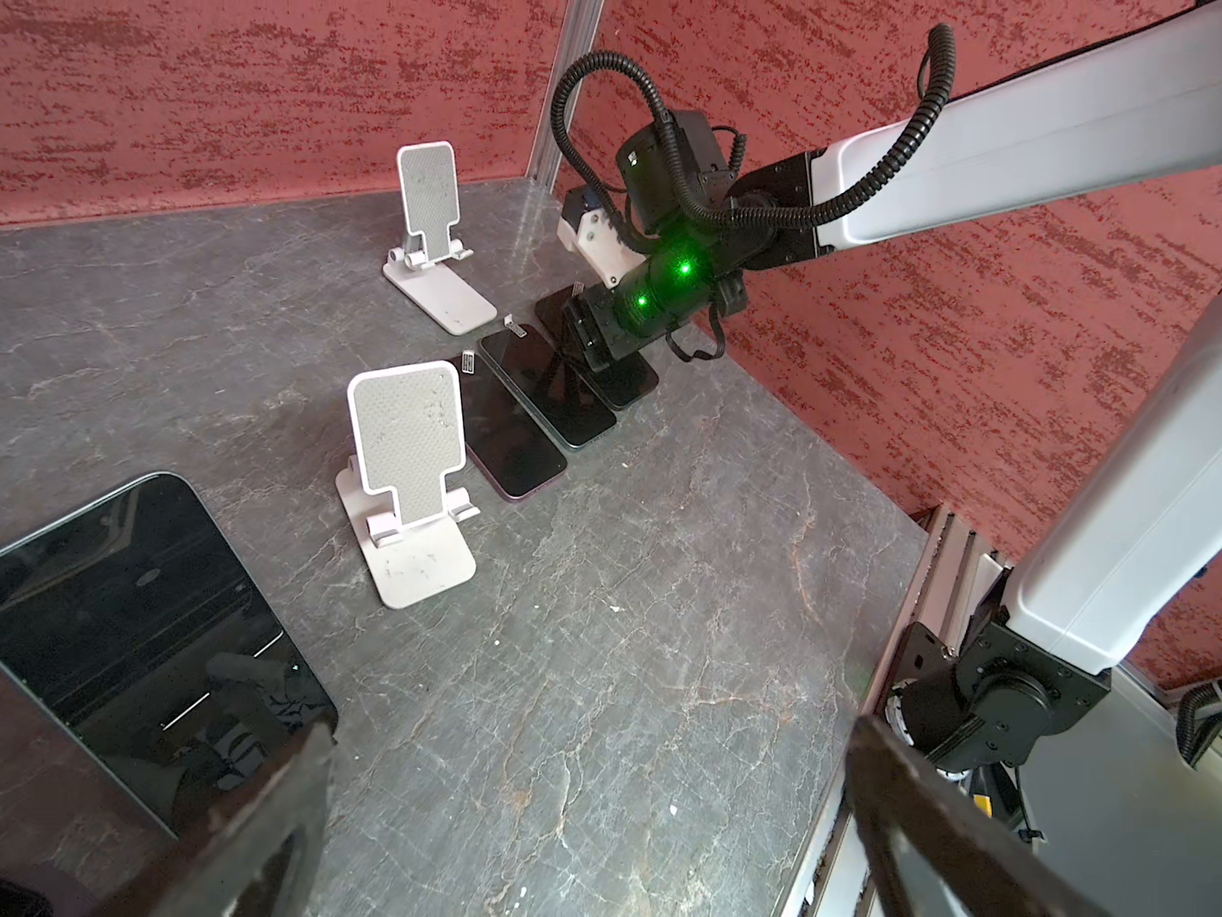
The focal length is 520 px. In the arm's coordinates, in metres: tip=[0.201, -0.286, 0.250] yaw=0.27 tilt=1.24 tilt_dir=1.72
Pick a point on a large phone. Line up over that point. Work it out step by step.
Large phone: at (120, 613)
Where the gripper would land: (429, 887)
Offset right in the image ≈ -0.138 m
Offset up in the image ≈ 0.060 m
Image right, in the arm's axes = (cos(yaw), sin(yaw)) = (cos(0.27), sin(0.27)) = (0.964, 0.267)
Image up, in the arm's axes = (-sin(yaw), cos(yaw)) = (-0.267, 0.964)
Move = offset right · image right + offset up · image up = -0.138 · (0.964, 0.267) + 0.060 · (-0.267, 0.964) = (-0.149, 0.021) m
Target = tip + move = (0.201, -0.286) + (-0.149, 0.021) = (0.052, -0.265) m
Length of the move = √((-0.149)² + 0.021²) = 0.150 m
Already lined up (within 0.02 m)? 0.150 ≥ 0.02, so no
